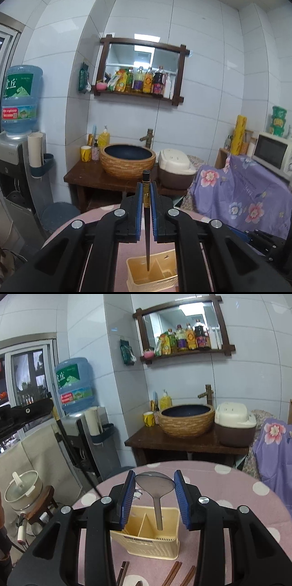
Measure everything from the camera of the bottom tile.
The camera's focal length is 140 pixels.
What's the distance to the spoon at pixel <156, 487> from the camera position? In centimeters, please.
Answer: 11.7
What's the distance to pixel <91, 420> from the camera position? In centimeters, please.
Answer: 80.1
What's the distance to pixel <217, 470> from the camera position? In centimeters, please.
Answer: 49.6
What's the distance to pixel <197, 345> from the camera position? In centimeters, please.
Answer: 74.8
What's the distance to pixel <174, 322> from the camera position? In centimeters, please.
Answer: 80.1
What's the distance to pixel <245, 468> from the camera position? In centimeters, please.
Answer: 60.0
